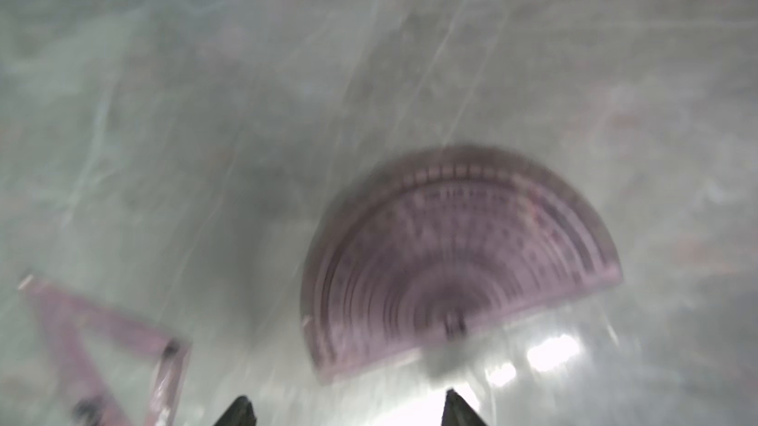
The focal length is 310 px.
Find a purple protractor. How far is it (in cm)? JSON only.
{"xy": [461, 239], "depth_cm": 10.1}
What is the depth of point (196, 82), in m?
0.102
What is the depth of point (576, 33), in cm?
8.7
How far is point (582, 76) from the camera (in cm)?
8.8
